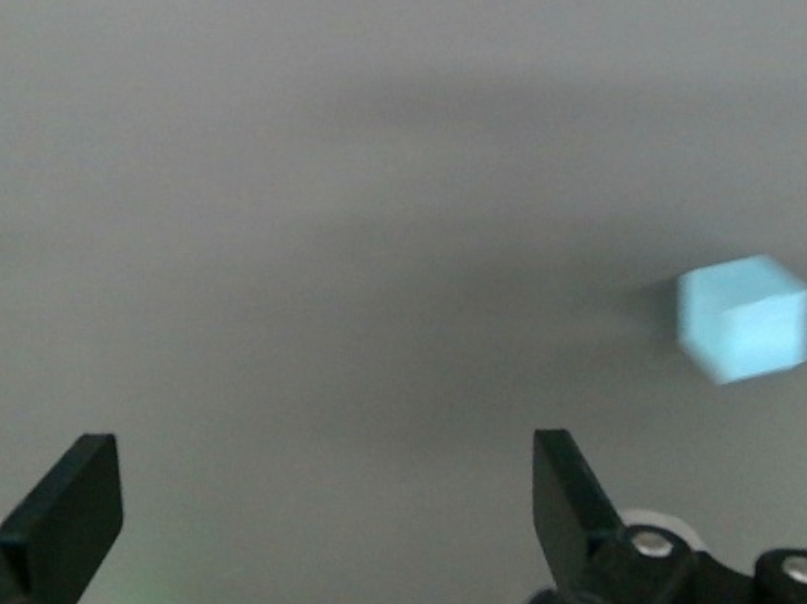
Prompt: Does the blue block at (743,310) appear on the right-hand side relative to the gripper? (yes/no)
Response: yes

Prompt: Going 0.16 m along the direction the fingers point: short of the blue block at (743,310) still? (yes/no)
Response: yes

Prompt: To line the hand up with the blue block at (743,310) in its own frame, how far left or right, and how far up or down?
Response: 0.270 m right, then 0.038 m down

